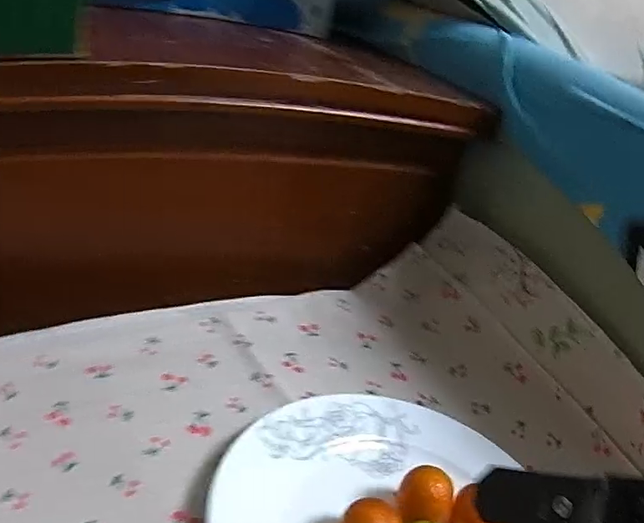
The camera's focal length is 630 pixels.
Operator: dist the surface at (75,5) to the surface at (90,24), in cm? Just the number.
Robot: 16.5
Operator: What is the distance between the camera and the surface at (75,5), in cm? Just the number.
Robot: 30.3
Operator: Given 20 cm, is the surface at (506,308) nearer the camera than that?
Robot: No.
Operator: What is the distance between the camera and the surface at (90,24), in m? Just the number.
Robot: 0.453
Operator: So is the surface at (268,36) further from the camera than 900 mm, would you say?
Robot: No.
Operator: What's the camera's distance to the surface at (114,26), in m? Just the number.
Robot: 0.454
